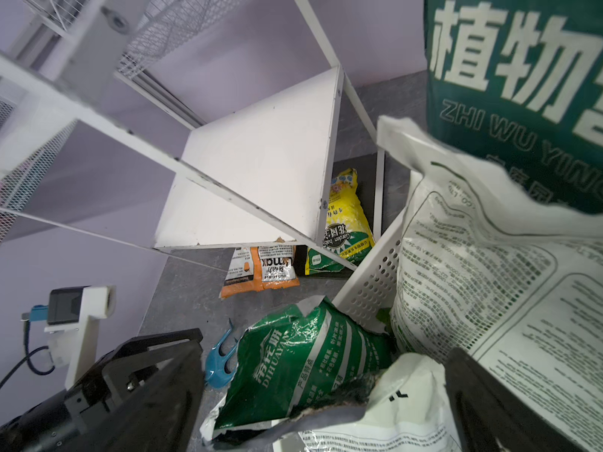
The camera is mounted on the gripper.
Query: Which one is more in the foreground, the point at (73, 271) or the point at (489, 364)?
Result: point at (489, 364)
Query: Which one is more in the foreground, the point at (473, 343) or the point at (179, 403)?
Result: point at (179, 403)
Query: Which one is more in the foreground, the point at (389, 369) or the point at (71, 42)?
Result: point at (71, 42)
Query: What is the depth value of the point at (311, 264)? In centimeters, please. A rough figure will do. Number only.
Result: 38
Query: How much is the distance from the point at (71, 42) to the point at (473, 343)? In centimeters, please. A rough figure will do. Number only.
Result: 24
